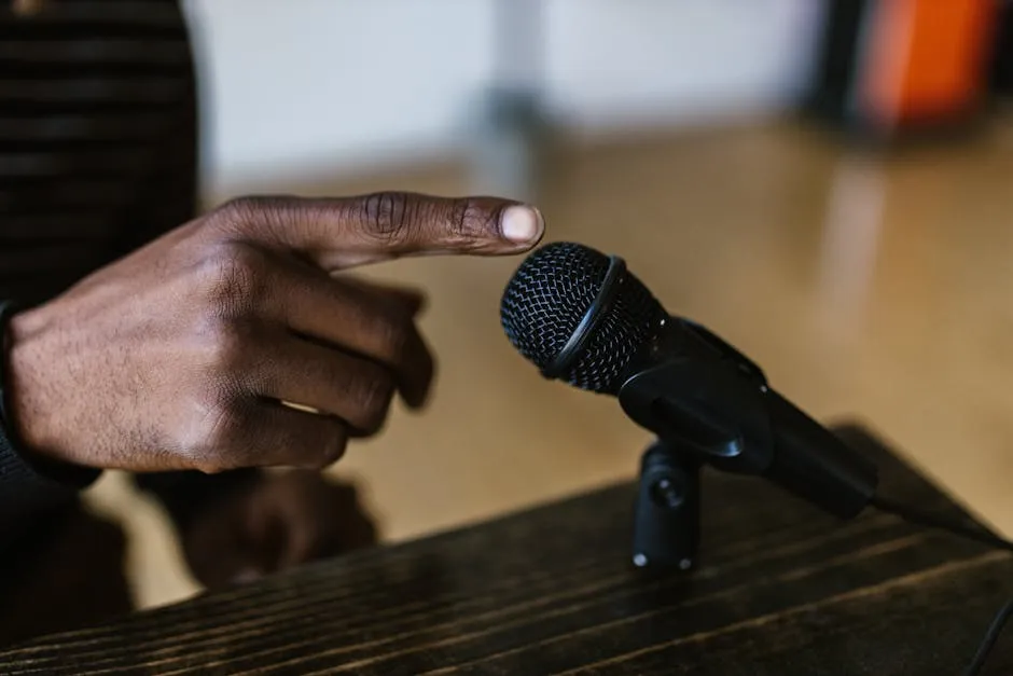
Q: The spot at pixel x=0, y=240 closer than the microphone stand at x=667, y=508?
A: no
Q: Give me the range from the camera to the mesh head of microphone at x=565, y=307. Report lengths in inches. Leave out the unit.
A: 21.9
Q: i need the depth for the microphone at x=671, y=375
Report lengths in inches. Leave out the unit.
A: 22.2
Q: Could you estimate how far the spot at pixel x=315, y=248 is from the camera? Report lengths in inches. Leave out the unit.
A: 23.1
